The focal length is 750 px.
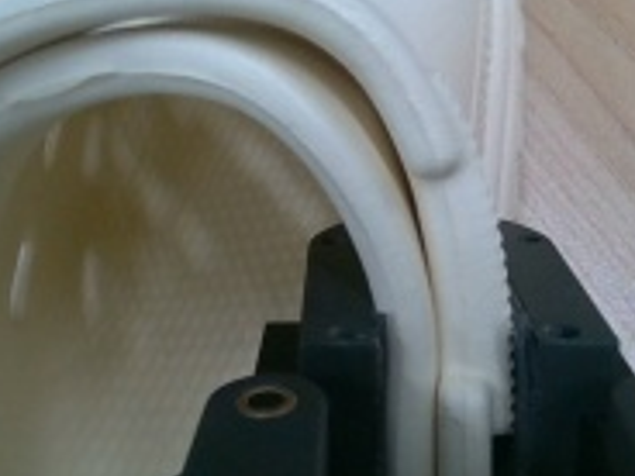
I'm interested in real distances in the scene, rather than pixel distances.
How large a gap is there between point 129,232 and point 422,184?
0.290 ft

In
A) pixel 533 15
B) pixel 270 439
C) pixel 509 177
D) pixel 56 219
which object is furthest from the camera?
pixel 533 15

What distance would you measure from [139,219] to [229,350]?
1.27 inches

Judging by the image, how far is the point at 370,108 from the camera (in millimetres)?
80

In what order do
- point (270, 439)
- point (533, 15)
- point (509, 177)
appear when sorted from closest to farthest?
1. point (270, 439)
2. point (509, 177)
3. point (533, 15)

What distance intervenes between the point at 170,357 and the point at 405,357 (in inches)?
3.44

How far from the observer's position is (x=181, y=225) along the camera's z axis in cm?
15.4

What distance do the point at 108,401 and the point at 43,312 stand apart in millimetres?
30

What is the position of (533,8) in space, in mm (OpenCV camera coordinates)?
(54, -58, 185)

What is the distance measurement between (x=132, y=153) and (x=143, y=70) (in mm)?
74

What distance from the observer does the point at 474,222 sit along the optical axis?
78 millimetres

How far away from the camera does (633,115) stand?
0.556 ft

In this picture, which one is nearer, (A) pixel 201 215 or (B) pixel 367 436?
(B) pixel 367 436

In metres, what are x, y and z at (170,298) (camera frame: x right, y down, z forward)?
(-0.029, 0.012, 0.155)

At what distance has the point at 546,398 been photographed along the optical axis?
7.3 cm

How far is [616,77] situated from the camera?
17.3cm

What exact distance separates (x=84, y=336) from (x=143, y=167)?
35 millimetres

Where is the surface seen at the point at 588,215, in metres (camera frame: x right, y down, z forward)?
(0.060, -0.005, 0.164)

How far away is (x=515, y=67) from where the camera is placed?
6.78 inches

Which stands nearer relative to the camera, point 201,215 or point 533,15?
point 201,215

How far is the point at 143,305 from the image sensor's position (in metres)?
0.153

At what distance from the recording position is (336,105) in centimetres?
7.9
